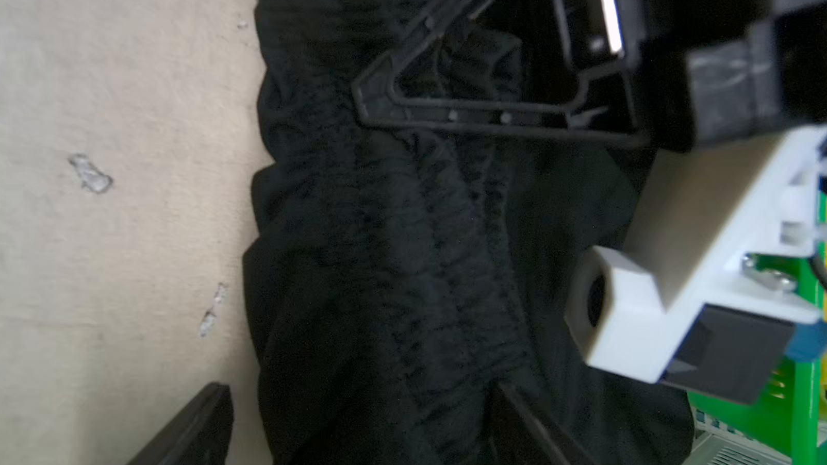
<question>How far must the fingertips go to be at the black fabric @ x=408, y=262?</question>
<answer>about 3.9 centimeters</answer>
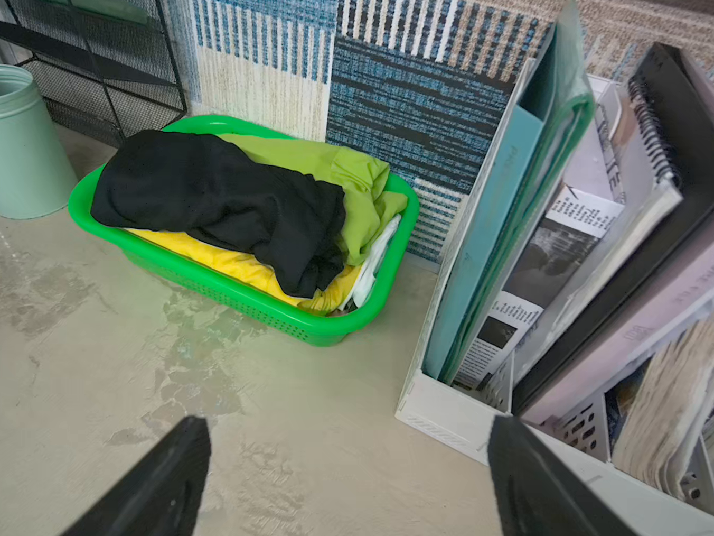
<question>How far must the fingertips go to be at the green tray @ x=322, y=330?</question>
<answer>about 23.6 centimeters</answer>
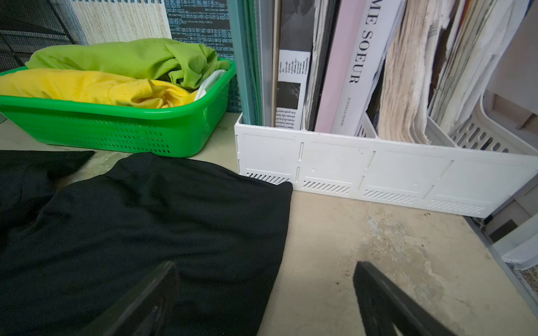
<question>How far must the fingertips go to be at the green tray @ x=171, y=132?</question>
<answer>about 24.2 centimeters</answer>
